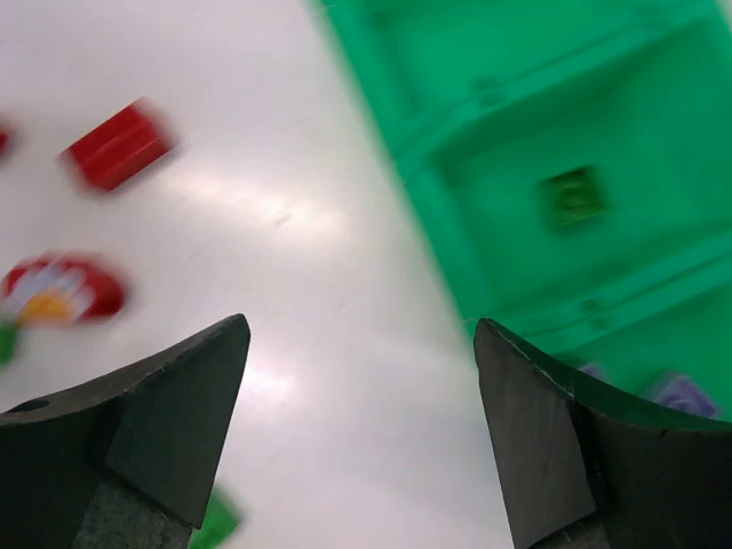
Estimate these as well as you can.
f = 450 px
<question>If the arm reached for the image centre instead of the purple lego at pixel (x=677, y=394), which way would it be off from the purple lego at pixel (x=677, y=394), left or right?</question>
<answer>left</answer>
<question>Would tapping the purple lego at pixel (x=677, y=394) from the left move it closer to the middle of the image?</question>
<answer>no</answer>
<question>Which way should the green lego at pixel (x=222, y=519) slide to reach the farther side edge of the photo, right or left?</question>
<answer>right</answer>
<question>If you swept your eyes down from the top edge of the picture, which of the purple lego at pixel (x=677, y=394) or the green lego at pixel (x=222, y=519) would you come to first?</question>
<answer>the purple lego</answer>
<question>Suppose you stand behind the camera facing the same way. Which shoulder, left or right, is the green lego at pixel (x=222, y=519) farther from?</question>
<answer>right</answer>
